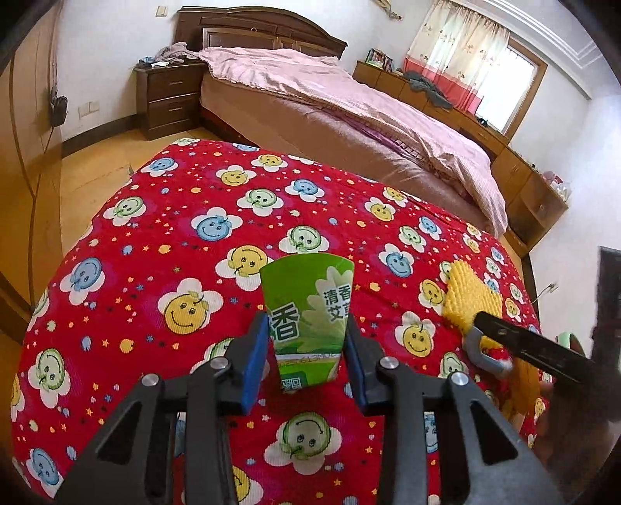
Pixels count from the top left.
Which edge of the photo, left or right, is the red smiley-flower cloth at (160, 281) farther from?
right
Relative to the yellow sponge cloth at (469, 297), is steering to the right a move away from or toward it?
toward
